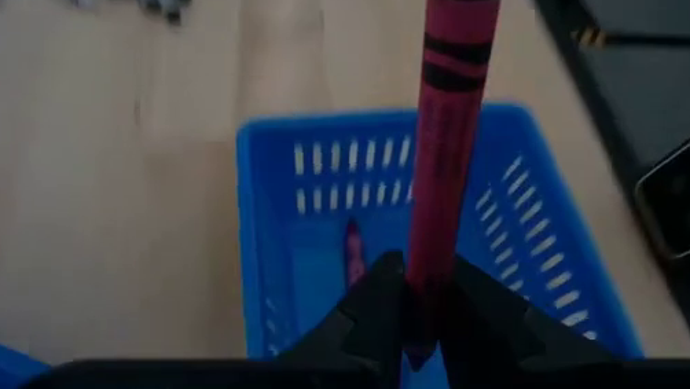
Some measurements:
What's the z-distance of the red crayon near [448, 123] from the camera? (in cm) 6.7 centimetres
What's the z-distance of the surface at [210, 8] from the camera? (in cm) 27.2 centimetres
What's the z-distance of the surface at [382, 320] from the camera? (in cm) 6.9 centimetres
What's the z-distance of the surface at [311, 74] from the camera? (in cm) 25.1 centimetres
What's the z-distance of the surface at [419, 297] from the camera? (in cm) 8.8 centimetres
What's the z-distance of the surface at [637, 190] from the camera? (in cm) 21.3 centimetres
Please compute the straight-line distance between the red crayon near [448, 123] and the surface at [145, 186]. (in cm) 17.7 centimetres
